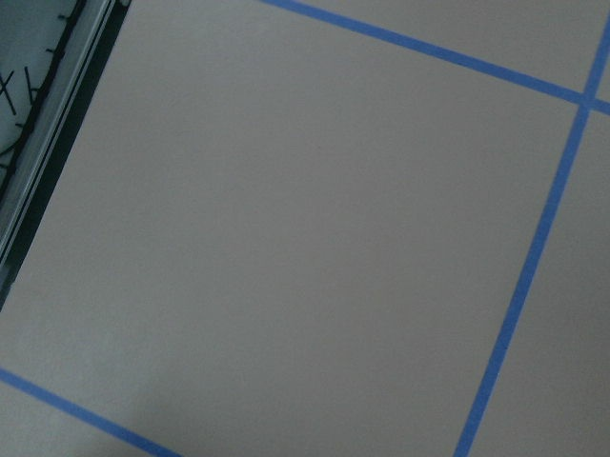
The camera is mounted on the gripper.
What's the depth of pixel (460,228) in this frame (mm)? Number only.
364

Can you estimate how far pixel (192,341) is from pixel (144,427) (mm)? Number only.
82

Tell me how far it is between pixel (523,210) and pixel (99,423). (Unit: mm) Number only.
396

